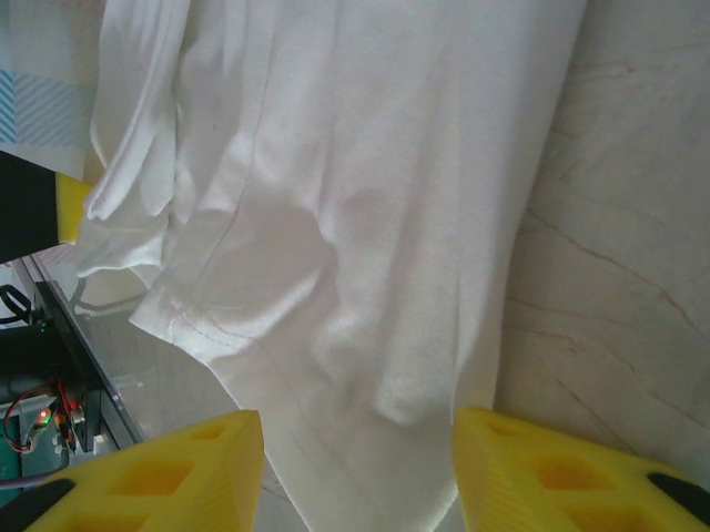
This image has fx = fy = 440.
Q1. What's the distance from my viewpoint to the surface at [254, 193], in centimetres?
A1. Somewhere near 13.4cm.

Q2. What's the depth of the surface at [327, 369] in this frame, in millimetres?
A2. Estimated at 116mm.

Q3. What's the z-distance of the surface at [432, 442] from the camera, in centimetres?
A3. Roughly 9.7cm.

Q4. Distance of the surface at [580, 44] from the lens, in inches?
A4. It's 2.9in away.

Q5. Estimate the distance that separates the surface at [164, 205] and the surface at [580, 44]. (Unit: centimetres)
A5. Somewhere around 15.8cm.

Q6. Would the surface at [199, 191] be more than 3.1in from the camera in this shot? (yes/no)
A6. Yes

